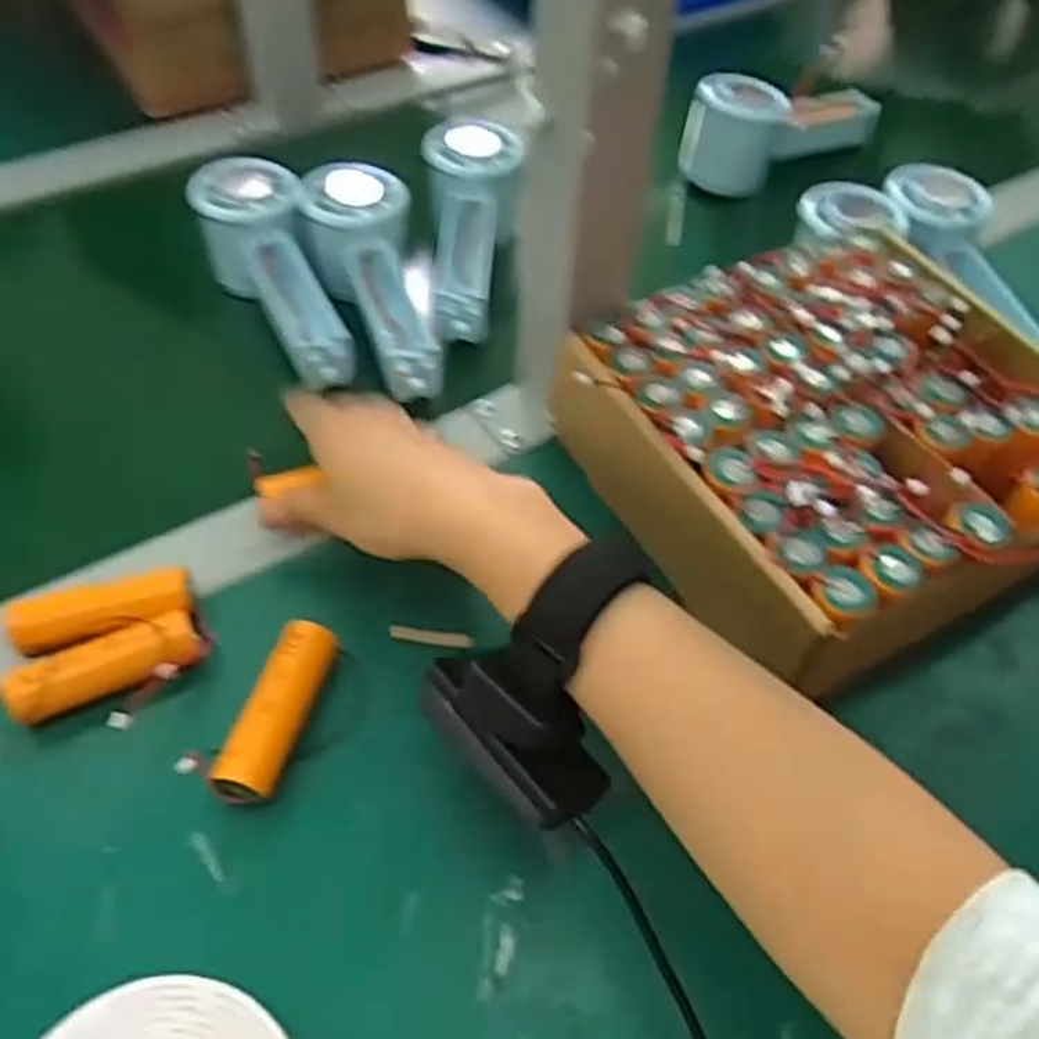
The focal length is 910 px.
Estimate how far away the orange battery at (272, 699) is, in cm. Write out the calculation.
Opposite edges: (320, 625), (232, 801)
Physical size ≈ 7.9 cm
Size in the image = √((320 − 232)² + (801 − 625)²) = 197 px
Depth = focal length × physical size / size in the image = 910 × 7.9 / 197 = 36.5 cm
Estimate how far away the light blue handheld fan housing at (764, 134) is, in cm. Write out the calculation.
Opposite edges: (686, 116), (868, 140)
Physical size ≈ 12.8 cm
Size in the image = √((868 − 686)² + (140 − 116)²) = 184 px
Depth = focal length × physical size / size in the image = 910 × 12.8 / 184 = 63.3 cm
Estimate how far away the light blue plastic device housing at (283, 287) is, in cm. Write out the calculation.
Opposite edges: (233, 157), (311, 388)
Physical size ≈ 13.7 cm
Size in the image = √((311 − 233)² + (388 − 157)²) = 244 px
Depth = focal length × physical size / size in the image = 910 × 13.7 / 244 = 51.1 cm
